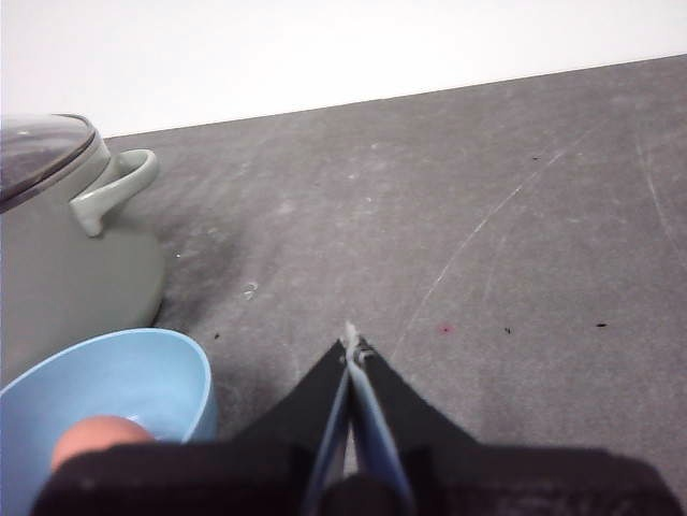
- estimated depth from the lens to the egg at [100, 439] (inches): 9.1
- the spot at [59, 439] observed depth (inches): 9.6
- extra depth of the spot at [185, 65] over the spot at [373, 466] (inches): 26.5
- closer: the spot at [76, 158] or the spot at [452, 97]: spot at [76, 158]
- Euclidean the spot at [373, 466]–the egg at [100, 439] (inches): 7.5
